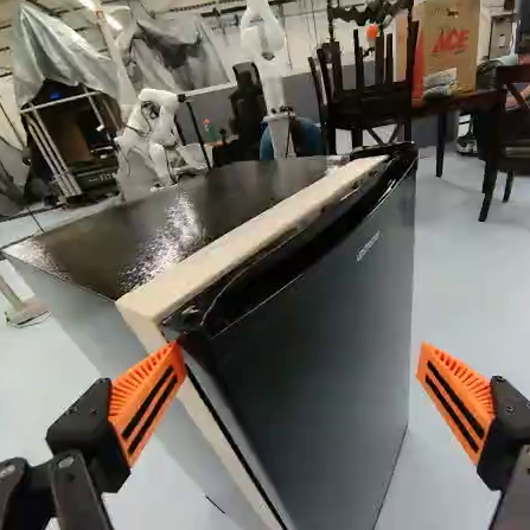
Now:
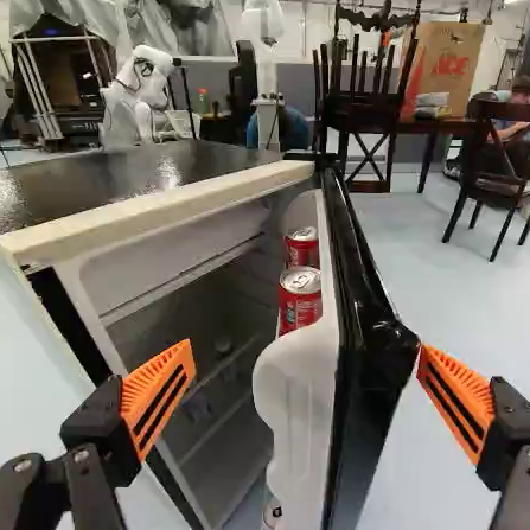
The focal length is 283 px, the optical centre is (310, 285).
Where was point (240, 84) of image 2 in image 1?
[244, 107]
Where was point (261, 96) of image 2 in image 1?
[271, 112]
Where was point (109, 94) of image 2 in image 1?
[123, 141]
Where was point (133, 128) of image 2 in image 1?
[149, 170]
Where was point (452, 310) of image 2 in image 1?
[514, 290]
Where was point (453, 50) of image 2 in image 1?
[451, 25]
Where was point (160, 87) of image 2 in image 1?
[169, 125]
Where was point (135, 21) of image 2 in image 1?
[131, 70]
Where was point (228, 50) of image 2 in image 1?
[222, 78]
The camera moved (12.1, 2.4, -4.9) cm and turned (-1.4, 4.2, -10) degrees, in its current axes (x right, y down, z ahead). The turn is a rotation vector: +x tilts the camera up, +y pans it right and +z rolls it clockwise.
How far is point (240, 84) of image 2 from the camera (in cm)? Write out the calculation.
Same point in image 1: (244, 107)
Lens distortion: small
With the camera's turn undone = (244, 107) rotated by (1.4, -4.2, 10) degrees = (254, 83)
Disparity in x = 254 − 240 = 14 px
Pixels from centre = 254 − 310 = -56 px
Depth = (focal length × move right − pixels from centre × move ahead) / disparity = (283 × 12.1 − (-56) × (-4.9)) / 14 = (3424.3 − 274.4) / 14 = 3149.9 / 14 = 225.0 cm
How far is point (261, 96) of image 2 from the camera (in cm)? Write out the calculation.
Same point in image 1: (271, 112)
Lens distortion: small
With the camera's turn undone = (271, 112) rotated by (1.4, -4.2, 10) degrees = (281, 95)
Disparity in x = 281 − 261 = 20 px
Pixels from centre = 281 − 310 = -29 px
Depth = (focal length × move right − pixels from centre × move ahead) / disparity = (283 × 12.1 − (-29) × (-4.9)) / 20 = (3424.3 − 142.1) / 20 = 3282.2 / 20 = 164.1 cm
